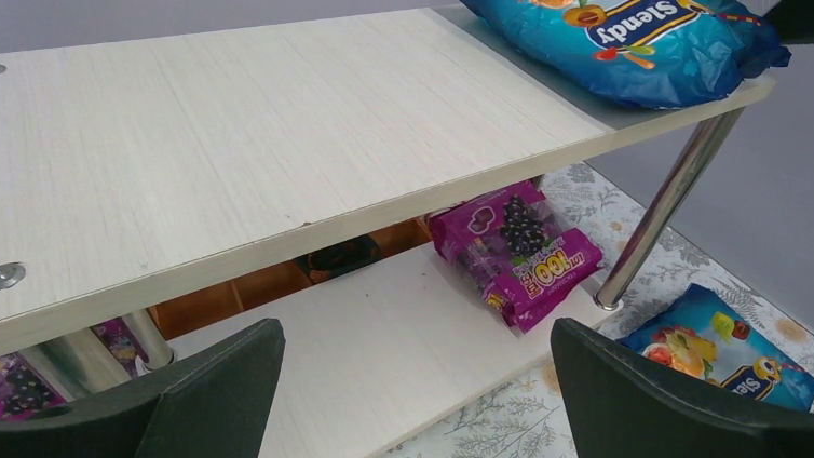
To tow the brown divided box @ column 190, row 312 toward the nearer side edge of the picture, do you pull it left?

yes

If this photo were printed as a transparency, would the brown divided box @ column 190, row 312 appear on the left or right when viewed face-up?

left

